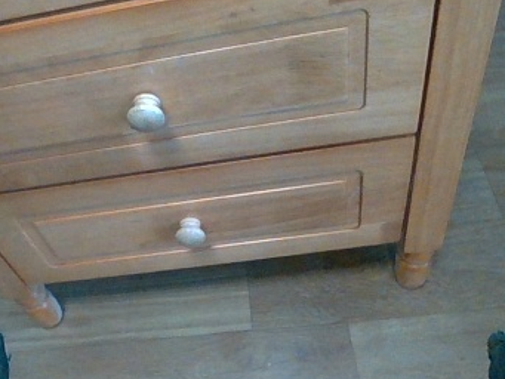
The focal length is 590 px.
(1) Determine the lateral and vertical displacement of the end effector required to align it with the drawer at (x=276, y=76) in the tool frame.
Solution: right 4.6 centimetres; down 4.1 centimetres
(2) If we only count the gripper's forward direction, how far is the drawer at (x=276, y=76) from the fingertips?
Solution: 29.2 centimetres
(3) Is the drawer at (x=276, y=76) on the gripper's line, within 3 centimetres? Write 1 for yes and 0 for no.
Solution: 0
